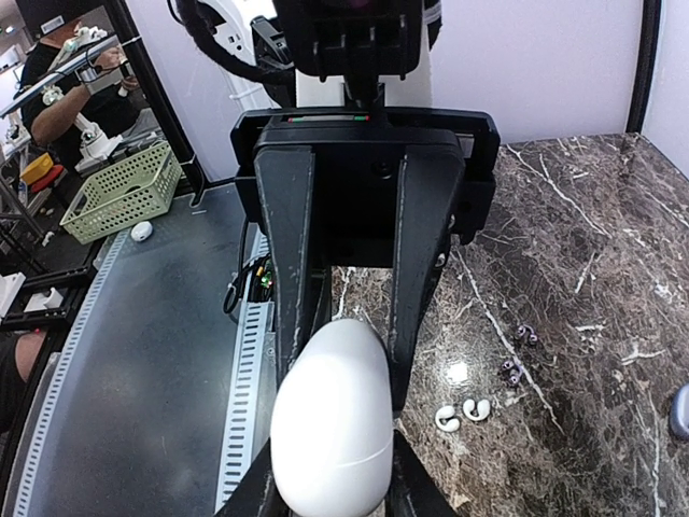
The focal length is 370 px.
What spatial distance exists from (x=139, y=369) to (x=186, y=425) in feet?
0.435

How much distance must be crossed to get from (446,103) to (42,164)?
303.8 centimetres

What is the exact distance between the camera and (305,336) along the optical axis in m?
0.100

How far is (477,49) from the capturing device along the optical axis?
0.555m

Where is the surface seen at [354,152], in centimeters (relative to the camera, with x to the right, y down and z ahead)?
(0.7, -3.5, 11.8)

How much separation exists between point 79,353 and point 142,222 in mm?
332

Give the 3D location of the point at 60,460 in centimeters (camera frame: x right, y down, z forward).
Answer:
(-40.0, 29.4, 38.0)

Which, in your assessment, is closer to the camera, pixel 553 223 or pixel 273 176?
pixel 273 176

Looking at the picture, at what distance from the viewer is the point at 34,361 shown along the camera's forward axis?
0.530m

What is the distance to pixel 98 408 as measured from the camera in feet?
1.422

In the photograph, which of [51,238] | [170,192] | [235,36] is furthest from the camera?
[51,238]

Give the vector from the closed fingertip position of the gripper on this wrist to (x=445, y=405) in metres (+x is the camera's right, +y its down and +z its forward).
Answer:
(0.116, 0.101, 0.262)

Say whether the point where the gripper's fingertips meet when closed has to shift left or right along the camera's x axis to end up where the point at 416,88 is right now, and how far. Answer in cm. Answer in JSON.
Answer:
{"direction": "right", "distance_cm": 3.0}

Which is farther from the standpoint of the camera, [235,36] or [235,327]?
[235,327]

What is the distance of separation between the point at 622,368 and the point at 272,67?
1.495 ft

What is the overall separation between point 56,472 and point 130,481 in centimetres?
15.7

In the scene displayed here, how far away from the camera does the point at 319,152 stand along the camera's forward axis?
0.119 metres

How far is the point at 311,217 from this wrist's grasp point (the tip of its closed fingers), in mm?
66

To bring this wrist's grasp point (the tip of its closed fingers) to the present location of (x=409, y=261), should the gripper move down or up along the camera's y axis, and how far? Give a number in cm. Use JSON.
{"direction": "up", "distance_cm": 5.1}

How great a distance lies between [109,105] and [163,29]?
30.70 inches

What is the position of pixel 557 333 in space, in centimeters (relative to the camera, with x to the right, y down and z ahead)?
(26.2, 8.7, 37.4)

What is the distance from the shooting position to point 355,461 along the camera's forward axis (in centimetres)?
6.5

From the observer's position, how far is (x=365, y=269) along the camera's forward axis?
20.08 inches

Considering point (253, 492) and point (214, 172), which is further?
point (214, 172)

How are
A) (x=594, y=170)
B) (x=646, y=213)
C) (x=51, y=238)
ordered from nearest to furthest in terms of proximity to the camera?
1. (x=646, y=213)
2. (x=594, y=170)
3. (x=51, y=238)

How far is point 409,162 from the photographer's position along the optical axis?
109 mm

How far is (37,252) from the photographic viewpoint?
2.459m
